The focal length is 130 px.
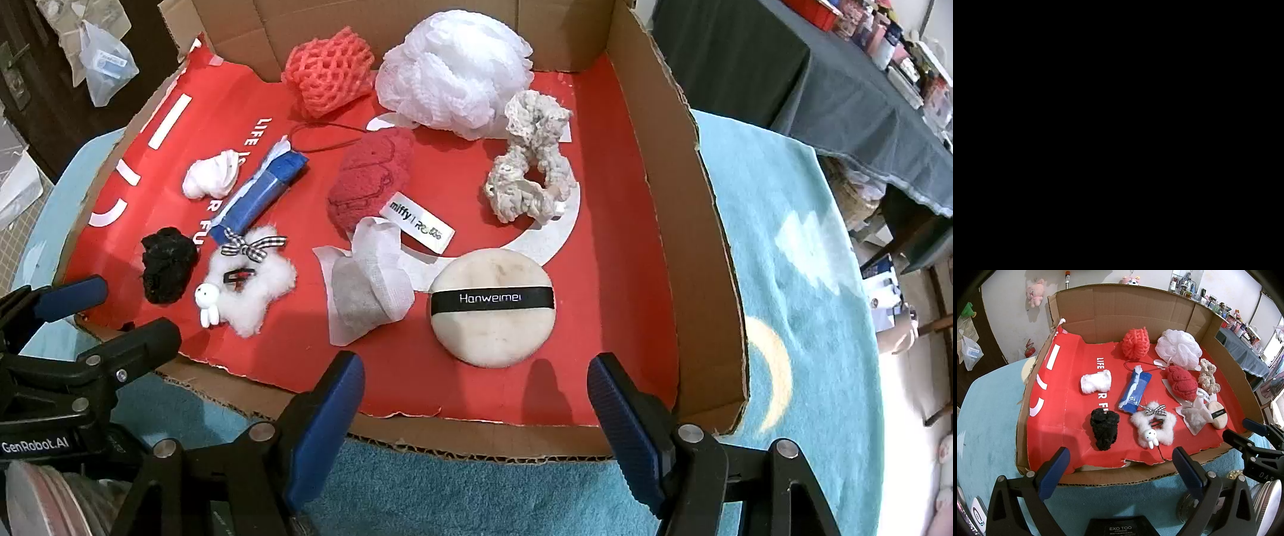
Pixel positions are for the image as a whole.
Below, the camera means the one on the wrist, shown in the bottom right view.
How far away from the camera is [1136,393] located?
169 millimetres

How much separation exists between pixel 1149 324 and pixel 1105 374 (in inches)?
6.35

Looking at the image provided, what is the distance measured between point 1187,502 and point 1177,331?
0.943 ft

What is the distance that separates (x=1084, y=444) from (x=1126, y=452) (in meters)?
0.052

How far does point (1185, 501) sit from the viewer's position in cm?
11.8

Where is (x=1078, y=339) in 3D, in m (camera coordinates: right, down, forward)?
(-0.085, -0.144, 0.211)

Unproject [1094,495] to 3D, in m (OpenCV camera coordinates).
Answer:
(-0.031, 0.098, 0.121)

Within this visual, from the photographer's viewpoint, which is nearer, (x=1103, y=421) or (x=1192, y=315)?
(x=1103, y=421)

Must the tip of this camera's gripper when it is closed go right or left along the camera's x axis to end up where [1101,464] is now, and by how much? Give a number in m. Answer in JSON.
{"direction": "left", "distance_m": 0.021}

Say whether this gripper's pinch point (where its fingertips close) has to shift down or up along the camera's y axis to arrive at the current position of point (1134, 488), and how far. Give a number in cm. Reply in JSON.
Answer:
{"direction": "down", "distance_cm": 5.6}

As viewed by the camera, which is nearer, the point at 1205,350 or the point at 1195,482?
the point at 1195,482

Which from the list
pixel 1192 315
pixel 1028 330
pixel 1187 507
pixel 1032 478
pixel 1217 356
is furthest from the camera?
pixel 1028 330

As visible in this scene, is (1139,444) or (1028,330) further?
(1028,330)

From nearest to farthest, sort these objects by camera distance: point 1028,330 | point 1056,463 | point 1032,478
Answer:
point 1032,478 < point 1056,463 < point 1028,330

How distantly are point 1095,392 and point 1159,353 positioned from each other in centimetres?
14.4

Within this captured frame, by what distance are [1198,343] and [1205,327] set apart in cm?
5.6

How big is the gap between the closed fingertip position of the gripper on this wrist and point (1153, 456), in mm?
44

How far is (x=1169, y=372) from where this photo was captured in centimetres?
19.3

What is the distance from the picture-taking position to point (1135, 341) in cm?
17.5

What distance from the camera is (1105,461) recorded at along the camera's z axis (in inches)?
5.14

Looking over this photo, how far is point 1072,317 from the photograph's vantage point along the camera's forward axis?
0.578 ft

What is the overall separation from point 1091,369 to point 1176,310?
21.9 centimetres

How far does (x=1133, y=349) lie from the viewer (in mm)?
197

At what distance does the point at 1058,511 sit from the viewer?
0.342 ft

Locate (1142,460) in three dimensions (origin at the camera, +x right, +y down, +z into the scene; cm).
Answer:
(2.4, 5.3, 12.9)

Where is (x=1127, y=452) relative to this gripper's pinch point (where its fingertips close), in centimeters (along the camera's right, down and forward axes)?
(0.8, 1.4, 1.3)

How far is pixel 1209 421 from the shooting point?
156 millimetres
